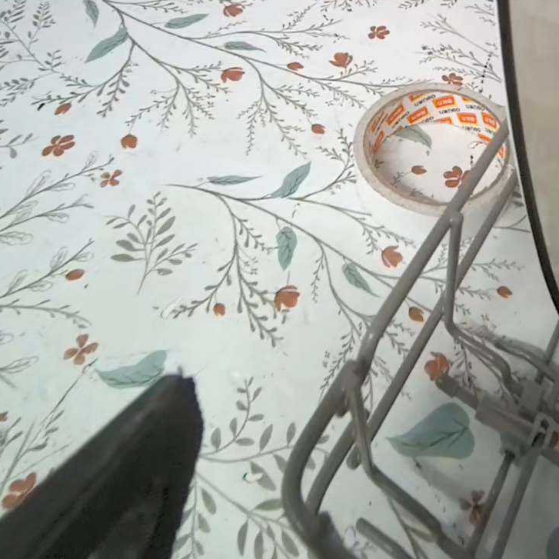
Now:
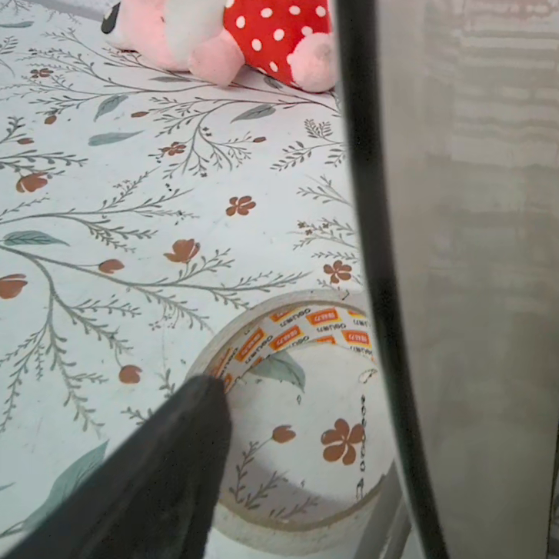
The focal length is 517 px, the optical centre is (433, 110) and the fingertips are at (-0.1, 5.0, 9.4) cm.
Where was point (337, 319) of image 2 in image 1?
[454, 104]
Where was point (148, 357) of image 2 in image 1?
[327, 120]
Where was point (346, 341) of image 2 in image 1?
[459, 121]
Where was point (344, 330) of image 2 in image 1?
[458, 113]
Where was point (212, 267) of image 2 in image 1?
[362, 71]
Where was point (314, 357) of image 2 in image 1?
[436, 130]
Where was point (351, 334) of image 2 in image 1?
[463, 115]
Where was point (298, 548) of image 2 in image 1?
[434, 212]
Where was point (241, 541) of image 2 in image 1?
[400, 205]
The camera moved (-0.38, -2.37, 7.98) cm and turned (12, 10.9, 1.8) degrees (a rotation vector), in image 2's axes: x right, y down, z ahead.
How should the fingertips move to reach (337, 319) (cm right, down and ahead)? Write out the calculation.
Match in image 1: (454, 104)
Lens distortion: small, but non-square pixels can throw off triangulation
Depth by eye ≈ 22.7 cm
Right of the camera ≈ -4.2 cm
Down from the camera ≈ 8.6 cm
From the fingertips = (right, down, depth) - fingertips = (-4.2, 8.6, 22.7) - (-0.1, 5.0, 9.4) = (-4.1, 3.6, 13.3) cm
Between the fingers? no
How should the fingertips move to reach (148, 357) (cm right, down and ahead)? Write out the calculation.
Match in image 1: (327, 120)
Lens distortion: small, but non-square pixels can throw off triangulation
Depth by eye ≈ 22.1 cm
Right of the camera ≈ -12.3 cm
Down from the camera ≈ 9.9 cm
From the fingertips = (right, down, depth) - fingertips = (-12.3, 9.9, 22.1) - (-0.1, 5.0, 9.4) = (-12.2, 4.9, 12.7) cm
Between the fingers? no
